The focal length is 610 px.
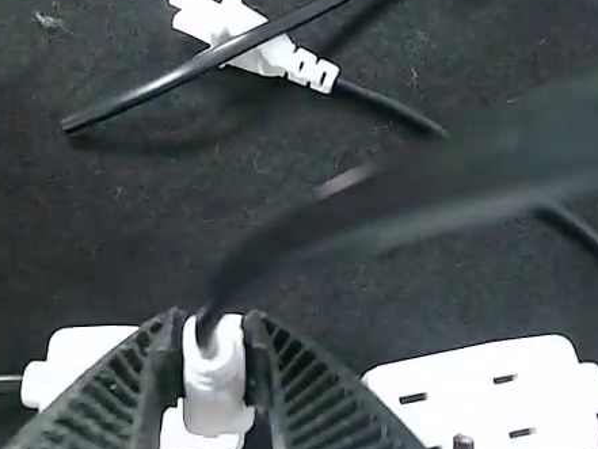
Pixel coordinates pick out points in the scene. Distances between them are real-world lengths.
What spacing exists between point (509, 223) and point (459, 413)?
0.059 meters

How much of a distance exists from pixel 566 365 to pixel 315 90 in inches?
4.04

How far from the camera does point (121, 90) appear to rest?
193 mm

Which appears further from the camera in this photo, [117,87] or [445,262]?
[117,87]

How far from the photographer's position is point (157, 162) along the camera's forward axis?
184 mm

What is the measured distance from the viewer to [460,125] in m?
0.184

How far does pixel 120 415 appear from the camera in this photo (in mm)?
96

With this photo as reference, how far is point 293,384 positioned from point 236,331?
1.9 centimetres

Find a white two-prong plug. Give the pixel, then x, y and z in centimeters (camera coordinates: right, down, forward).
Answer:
[212, 385], at (-1.7, 3.1, 11.8)

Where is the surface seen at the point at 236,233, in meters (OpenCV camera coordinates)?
(-0.018, 0.003, 0.175)

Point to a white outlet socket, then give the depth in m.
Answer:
[76,354], 0.148 m

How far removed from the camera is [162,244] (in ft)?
0.574

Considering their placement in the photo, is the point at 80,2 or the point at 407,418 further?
the point at 80,2

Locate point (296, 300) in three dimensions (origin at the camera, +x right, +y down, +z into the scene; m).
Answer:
(-0.001, 0.021, 0.168)

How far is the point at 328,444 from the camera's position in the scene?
0.093m

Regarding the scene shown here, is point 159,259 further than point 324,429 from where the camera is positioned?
Yes

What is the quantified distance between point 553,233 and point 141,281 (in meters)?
0.114

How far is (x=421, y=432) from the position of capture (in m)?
0.137

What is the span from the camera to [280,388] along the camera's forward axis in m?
0.107
